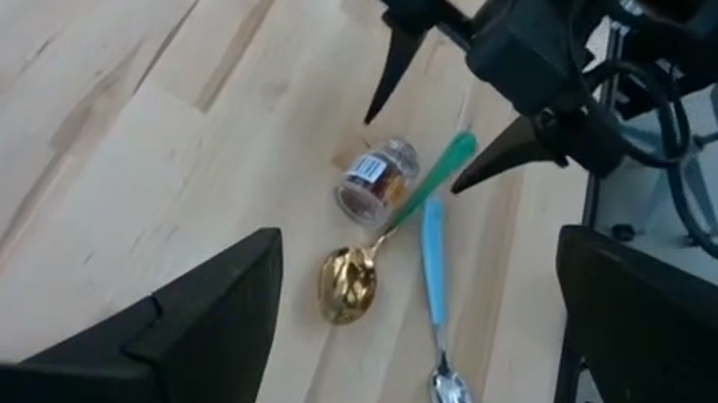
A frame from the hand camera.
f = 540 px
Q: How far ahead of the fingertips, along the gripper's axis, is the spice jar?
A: 226 millimeters
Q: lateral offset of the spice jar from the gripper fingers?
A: Left: 6 millimeters
